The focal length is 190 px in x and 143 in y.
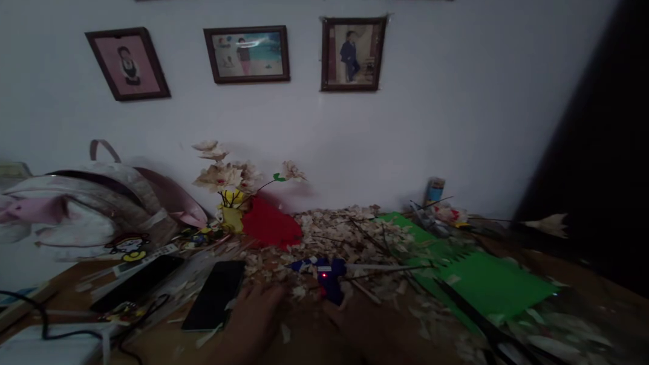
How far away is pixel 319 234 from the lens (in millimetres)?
558

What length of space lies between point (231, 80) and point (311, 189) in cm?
48.9

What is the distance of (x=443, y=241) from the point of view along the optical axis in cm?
55.9

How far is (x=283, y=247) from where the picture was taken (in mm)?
482

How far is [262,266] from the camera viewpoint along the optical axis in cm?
44.8

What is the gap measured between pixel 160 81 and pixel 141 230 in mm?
518

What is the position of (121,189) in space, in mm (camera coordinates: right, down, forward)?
(-543, 28, 445)

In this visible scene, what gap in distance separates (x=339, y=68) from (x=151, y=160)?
2.255 feet

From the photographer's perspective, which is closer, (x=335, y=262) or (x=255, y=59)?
(x=335, y=262)

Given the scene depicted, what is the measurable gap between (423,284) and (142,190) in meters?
0.71

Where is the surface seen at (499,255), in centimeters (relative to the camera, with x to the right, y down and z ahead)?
(41.0, 22.9, 52.6)

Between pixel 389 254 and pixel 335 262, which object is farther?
pixel 389 254

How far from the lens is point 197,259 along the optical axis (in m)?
0.45

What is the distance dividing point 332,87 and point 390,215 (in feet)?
1.77

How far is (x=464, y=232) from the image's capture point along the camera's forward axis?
635 millimetres

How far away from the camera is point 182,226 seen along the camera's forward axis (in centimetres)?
57.0

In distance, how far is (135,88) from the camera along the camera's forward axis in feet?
1.42

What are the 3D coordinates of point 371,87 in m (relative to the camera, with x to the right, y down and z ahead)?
(0.126, -0.345, 0.514)

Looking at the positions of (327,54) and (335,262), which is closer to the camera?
(335,262)

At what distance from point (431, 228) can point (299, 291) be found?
0.48 m

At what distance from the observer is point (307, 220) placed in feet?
2.01
